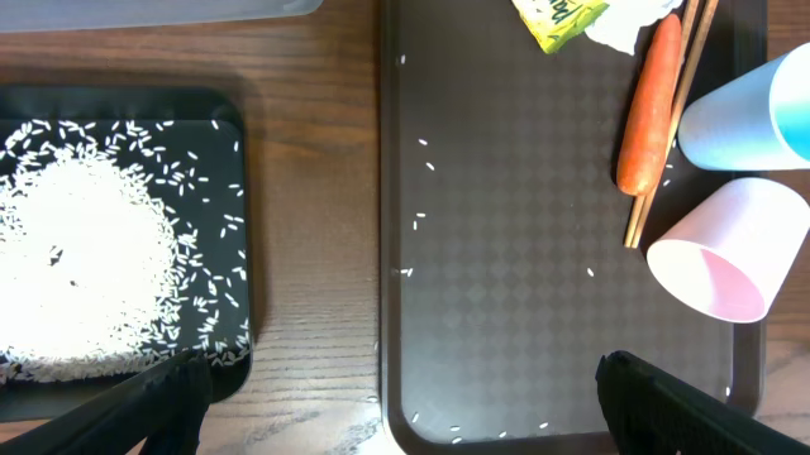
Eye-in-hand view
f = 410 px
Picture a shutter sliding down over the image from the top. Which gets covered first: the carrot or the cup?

The carrot.

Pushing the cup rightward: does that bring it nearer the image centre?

No.

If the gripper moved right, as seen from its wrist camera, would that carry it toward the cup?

Yes.

